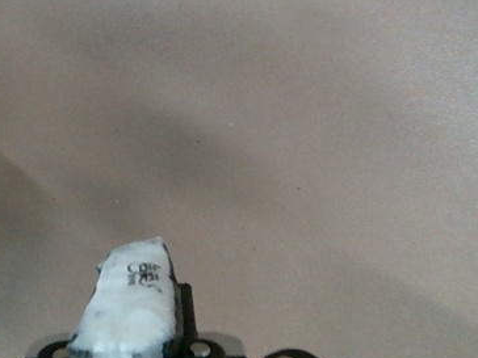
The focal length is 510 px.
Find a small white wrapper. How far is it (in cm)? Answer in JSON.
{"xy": [128, 328], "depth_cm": 10.9}
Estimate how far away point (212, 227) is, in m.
0.261
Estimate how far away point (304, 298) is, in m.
0.250
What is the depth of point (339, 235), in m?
0.241
